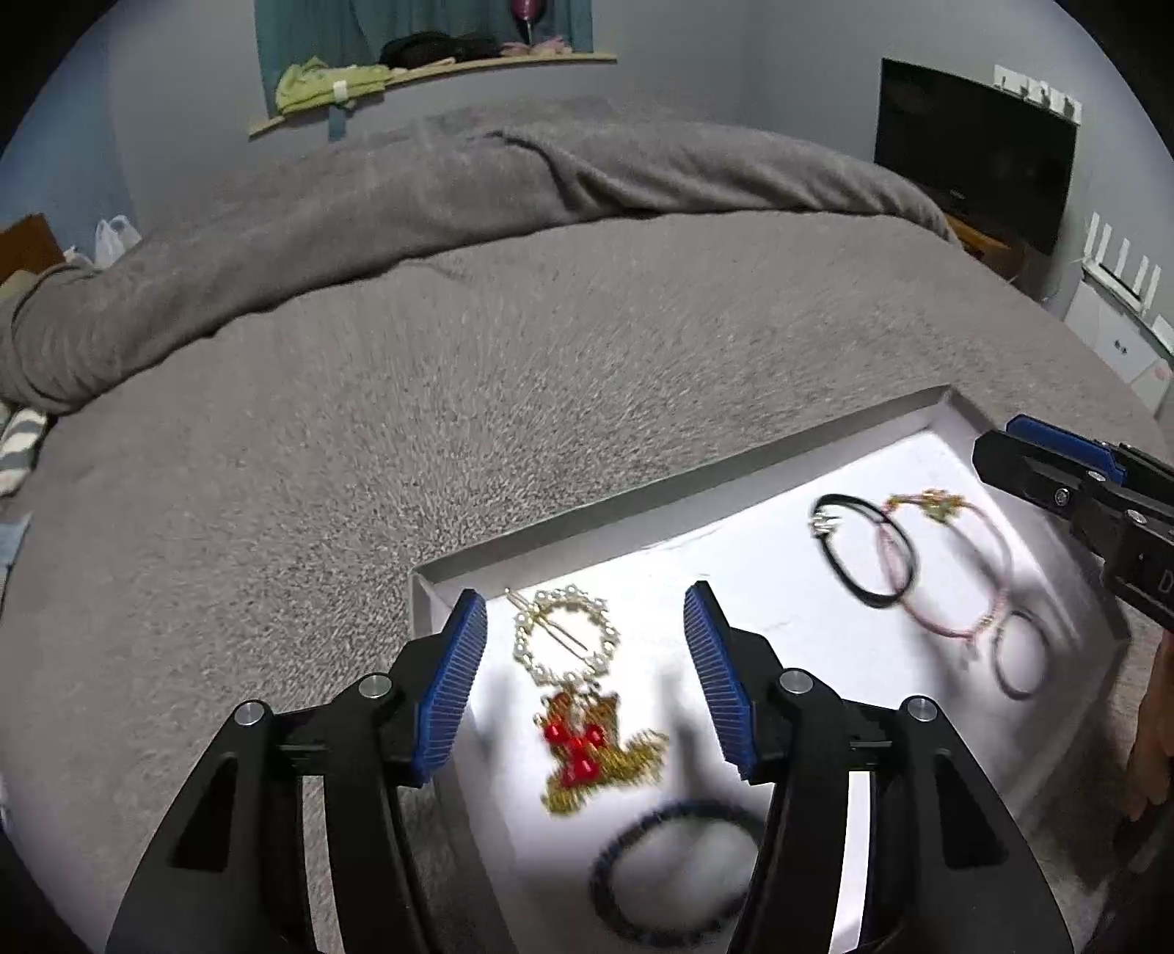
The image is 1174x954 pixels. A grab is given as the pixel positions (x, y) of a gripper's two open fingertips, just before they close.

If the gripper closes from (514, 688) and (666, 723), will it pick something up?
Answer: Yes

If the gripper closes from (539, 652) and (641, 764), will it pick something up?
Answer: No

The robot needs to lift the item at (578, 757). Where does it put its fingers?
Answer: [[519, 755], [654, 718]]

